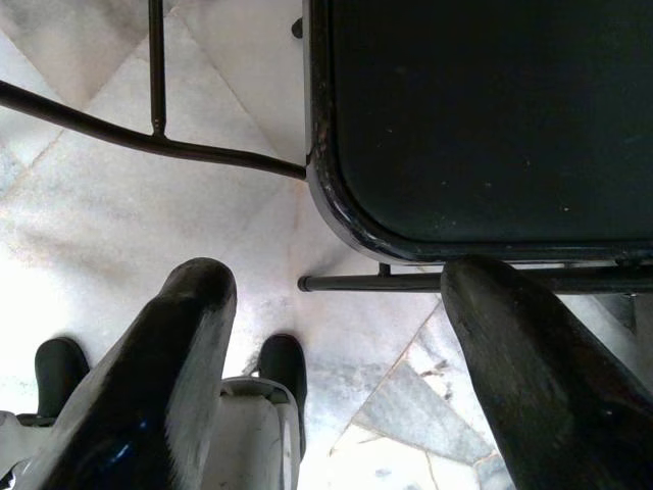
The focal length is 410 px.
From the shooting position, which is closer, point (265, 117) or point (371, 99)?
point (371, 99)

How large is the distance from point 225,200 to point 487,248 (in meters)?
0.475

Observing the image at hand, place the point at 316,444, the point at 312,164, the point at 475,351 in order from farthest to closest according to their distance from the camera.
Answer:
the point at 316,444 → the point at 312,164 → the point at 475,351

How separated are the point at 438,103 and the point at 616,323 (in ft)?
2.008

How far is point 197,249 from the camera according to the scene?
64.2 centimetres

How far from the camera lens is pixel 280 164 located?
0.578 metres

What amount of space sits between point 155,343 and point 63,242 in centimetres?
69.1

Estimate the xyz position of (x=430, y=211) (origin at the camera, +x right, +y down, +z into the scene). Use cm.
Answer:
(6.2, -1.6, 25.0)

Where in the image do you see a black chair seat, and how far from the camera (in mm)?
(481, 113), 253 mm

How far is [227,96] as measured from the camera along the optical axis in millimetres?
654

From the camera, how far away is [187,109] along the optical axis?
653mm

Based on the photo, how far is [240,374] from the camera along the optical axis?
2.047 ft

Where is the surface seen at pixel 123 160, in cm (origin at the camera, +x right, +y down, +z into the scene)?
(-32.4, -12.3, 65.0)

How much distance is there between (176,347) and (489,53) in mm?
263

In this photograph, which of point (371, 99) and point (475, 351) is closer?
point (475, 351)

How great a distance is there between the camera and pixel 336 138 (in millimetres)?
246

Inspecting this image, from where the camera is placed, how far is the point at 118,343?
0.068 m

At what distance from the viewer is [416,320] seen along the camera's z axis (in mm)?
639
